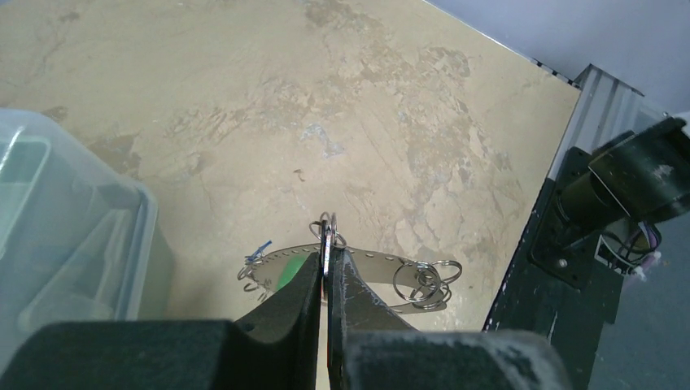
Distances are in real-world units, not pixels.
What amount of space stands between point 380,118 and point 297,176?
14.2 cm

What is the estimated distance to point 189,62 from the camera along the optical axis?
0.452 metres

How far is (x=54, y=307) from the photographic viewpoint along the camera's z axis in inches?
6.63

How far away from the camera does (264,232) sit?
0.367m

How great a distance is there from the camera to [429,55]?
1.752ft

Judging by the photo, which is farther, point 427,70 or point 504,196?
point 427,70

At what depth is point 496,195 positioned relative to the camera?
440mm

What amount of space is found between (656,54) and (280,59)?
1.848 feet

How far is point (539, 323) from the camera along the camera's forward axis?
370mm

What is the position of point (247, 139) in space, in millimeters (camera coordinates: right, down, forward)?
(-122, -70, 414)

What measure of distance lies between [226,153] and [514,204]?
357mm

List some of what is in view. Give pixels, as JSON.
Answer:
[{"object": "keyring", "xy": [382, 260]}, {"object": "blue key", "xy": [260, 250]}]

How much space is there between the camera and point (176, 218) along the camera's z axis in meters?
0.359

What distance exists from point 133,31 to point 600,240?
2.147ft

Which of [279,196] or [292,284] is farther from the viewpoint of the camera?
[279,196]

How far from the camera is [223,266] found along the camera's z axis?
0.346m

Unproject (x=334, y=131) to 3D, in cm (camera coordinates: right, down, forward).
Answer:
(-2.0, -8.4, 44.0)

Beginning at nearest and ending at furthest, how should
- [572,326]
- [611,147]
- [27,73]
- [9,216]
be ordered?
[9,216] → [611,147] → [572,326] → [27,73]
